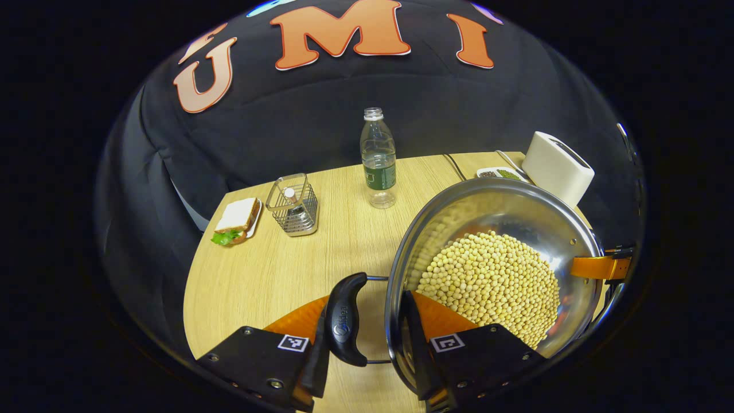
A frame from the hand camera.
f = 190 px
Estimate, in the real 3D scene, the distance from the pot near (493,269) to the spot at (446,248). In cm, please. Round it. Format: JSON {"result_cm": 6}
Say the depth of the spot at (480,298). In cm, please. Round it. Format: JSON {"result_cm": 13}
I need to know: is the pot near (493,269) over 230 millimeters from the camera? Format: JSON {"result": false}
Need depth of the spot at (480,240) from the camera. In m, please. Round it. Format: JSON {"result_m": 0.18}
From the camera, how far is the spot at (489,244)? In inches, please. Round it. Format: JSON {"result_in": 7}
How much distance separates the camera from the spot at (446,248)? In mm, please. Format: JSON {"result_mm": 182}
